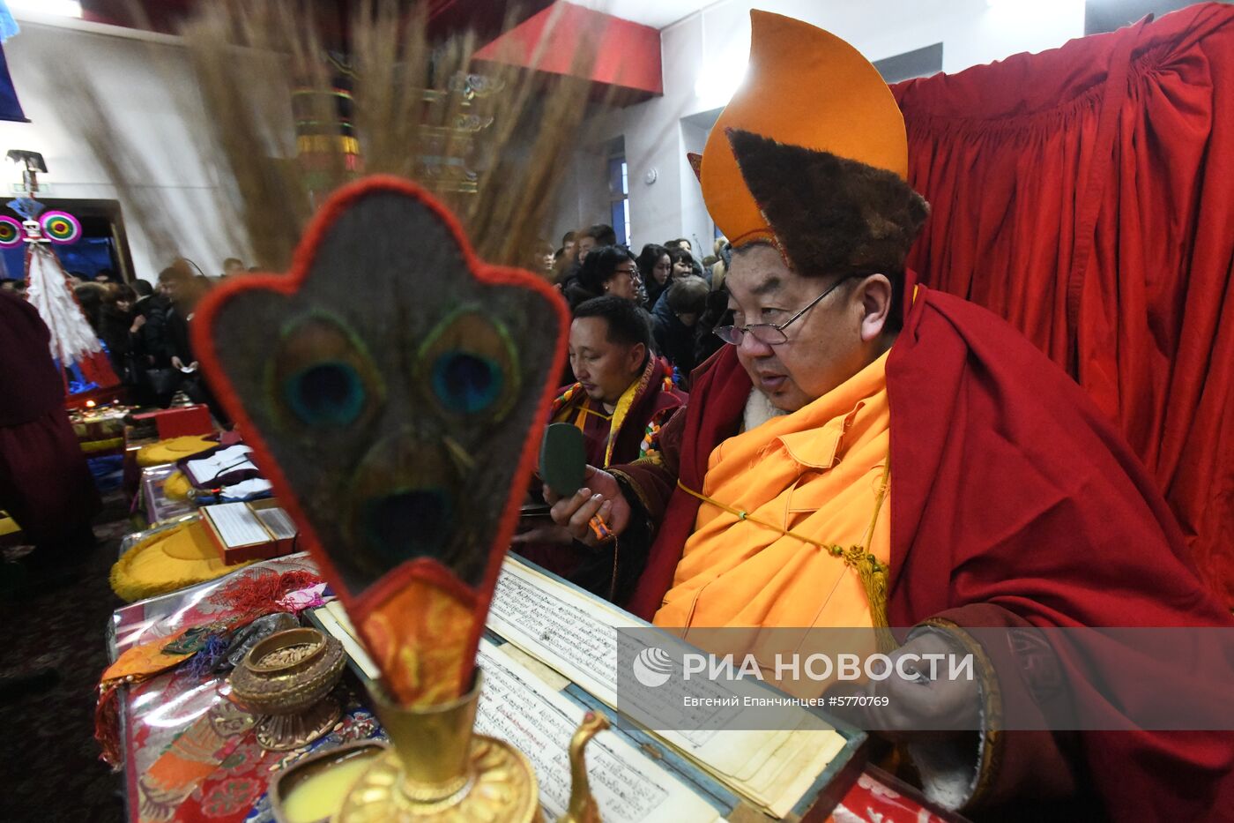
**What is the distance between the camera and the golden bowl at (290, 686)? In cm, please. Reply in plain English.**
The camera is separated from the golden bowl at (290, 686) by 61.2 centimetres.

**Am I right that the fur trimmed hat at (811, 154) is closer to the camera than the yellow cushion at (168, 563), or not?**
Yep

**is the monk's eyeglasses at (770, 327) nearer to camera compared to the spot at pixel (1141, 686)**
Nope

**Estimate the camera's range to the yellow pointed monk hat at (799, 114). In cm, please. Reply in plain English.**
The distance from the camera to the yellow pointed monk hat at (799, 114) is 80.9 centimetres.

